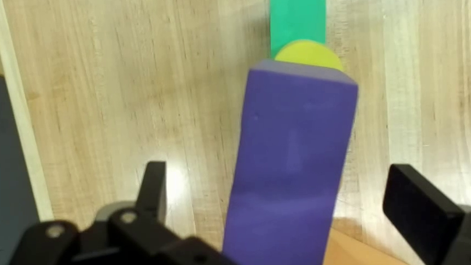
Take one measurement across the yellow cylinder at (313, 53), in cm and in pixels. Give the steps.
Actual size ≈ 2.9 cm
Edge pixels: (281, 48), (339, 57)
Size in the image = √((339 − 281)² + (57 − 48)²) = 59 px
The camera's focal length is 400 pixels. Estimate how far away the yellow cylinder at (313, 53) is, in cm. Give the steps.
Distance = focal length × actual size / size in the image = 400 × 2.9 / 59 = 19.7 cm
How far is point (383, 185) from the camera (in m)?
0.36
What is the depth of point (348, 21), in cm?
33.6
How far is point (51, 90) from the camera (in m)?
0.41
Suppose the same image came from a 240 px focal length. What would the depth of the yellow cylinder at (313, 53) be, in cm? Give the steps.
Distance = focal length × actual size / size in the image = 240 × 2.9 / 59 = 11.8 cm
